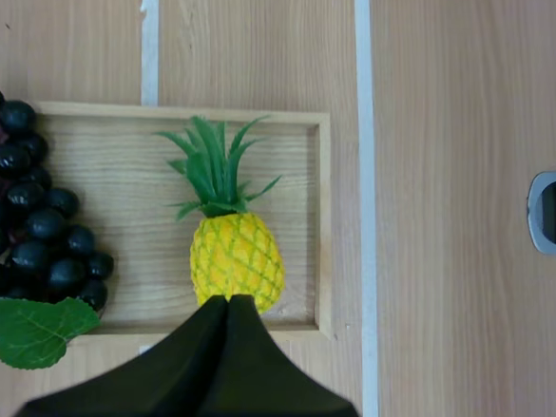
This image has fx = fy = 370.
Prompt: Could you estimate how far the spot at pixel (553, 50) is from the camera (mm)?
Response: around 307 mm

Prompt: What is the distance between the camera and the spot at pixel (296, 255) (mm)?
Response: around 270 mm

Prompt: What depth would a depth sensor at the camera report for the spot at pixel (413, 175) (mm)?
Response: around 291 mm

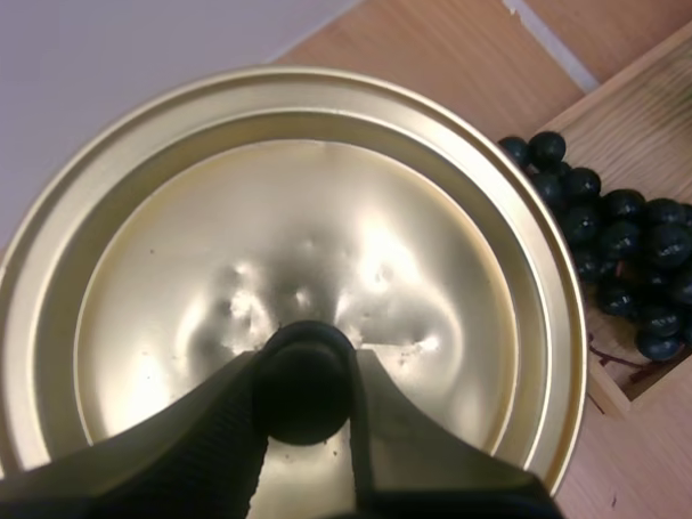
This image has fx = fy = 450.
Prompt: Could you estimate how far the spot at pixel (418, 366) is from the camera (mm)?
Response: around 162 mm

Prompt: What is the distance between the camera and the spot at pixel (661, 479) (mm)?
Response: around 251 mm

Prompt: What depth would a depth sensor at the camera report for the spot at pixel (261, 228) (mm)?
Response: around 164 mm

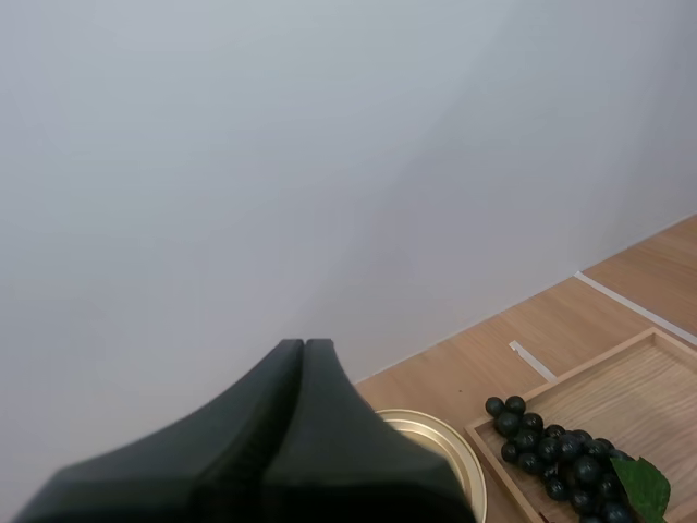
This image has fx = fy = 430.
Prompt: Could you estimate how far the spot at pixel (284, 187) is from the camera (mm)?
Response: around 427 mm

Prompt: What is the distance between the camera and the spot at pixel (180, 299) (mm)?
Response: around 442 mm

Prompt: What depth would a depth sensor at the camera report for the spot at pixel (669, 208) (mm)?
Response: around 655 mm

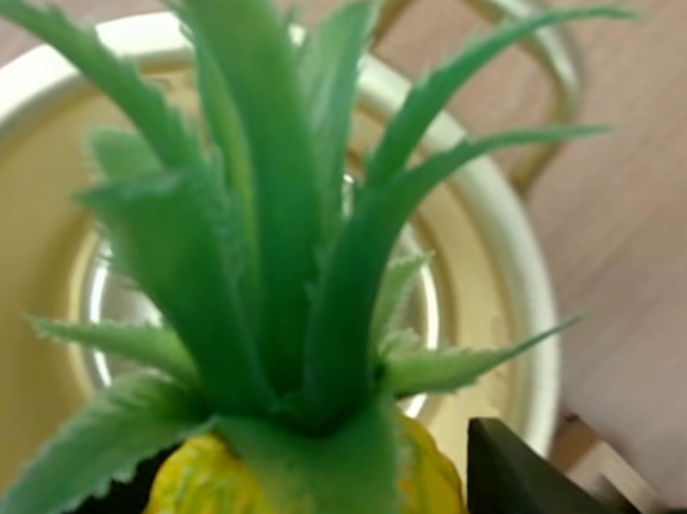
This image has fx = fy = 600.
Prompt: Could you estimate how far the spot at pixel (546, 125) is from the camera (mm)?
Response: around 207 mm

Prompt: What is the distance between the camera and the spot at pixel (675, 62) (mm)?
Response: around 204 mm

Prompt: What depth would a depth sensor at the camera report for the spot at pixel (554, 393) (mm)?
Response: around 137 mm

